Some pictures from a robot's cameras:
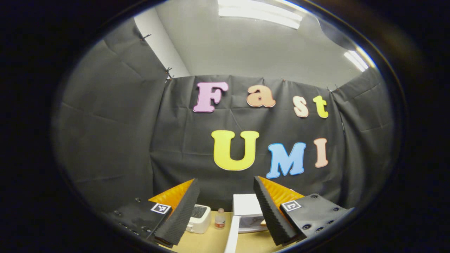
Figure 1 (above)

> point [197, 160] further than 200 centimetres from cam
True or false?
false
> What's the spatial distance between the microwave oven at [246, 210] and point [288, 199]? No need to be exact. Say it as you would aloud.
fifty-three centimetres
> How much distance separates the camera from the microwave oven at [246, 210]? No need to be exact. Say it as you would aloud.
forty-two centimetres
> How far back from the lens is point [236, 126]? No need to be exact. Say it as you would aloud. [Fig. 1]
eighty-seven centimetres
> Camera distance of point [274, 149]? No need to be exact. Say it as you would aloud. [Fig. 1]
eighty centimetres
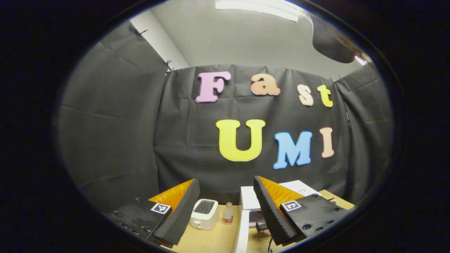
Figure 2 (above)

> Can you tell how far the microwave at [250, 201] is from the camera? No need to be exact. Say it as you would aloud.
forty-six centimetres
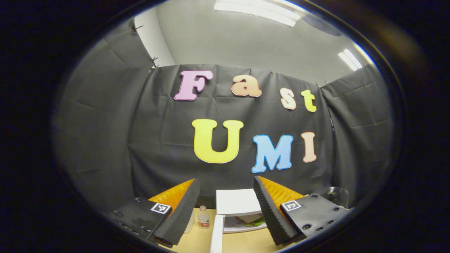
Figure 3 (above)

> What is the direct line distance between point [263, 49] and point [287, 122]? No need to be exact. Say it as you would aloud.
one hundred ninety-two centimetres
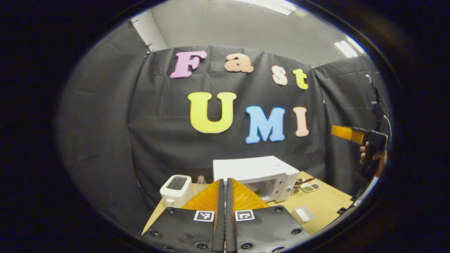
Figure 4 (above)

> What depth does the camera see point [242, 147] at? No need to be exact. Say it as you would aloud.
eighty-three centimetres
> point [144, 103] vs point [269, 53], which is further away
point [269, 53]
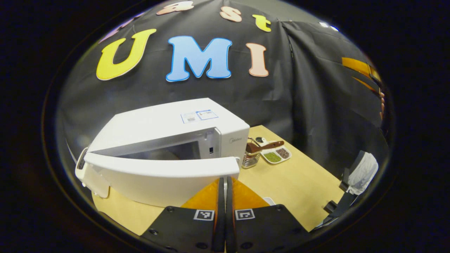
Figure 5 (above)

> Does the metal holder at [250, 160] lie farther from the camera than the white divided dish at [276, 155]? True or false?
false
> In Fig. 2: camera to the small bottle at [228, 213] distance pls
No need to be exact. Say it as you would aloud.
forty-three centimetres
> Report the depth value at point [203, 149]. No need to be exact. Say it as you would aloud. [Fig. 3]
seventy centimetres
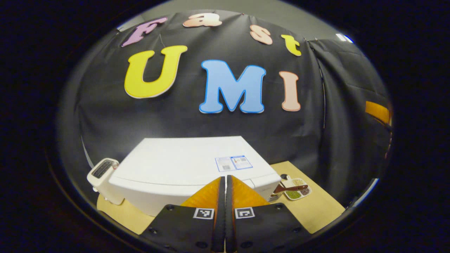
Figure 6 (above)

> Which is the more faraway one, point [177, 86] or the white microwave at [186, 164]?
point [177, 86]
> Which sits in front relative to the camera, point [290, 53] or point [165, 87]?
point [165, 87]
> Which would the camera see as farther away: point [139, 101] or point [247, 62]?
point [247, 62]
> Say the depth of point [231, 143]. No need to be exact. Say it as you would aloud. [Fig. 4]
eighty-two centimetres
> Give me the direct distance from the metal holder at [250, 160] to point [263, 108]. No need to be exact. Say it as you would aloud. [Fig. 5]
fifty centimetres
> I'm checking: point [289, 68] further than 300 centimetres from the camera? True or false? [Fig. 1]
false
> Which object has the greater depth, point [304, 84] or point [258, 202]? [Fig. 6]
point [304, 84]
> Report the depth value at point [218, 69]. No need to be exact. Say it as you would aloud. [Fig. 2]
ninety-six centimetres
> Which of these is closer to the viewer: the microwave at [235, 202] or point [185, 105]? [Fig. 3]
the microwave at [235, 202]
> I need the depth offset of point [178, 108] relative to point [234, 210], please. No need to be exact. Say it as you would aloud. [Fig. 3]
forty-two centimetres
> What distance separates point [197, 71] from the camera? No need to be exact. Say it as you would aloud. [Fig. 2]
ninety-seven centimetres
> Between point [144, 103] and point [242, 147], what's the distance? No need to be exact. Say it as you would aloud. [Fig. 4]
eighty-seven centimetres
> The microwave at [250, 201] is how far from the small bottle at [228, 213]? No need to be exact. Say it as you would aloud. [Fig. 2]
fourteen centimetres
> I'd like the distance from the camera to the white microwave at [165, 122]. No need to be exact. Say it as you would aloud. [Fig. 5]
twenty-five centimetres
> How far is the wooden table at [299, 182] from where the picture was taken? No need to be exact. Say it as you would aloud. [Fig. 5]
thirty-six centimetres
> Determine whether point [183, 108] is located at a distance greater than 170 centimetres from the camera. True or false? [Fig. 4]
false
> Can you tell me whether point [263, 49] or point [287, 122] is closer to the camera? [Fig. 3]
point [287, 122]
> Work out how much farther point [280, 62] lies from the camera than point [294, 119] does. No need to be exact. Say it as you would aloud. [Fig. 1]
ninety-three centimetres
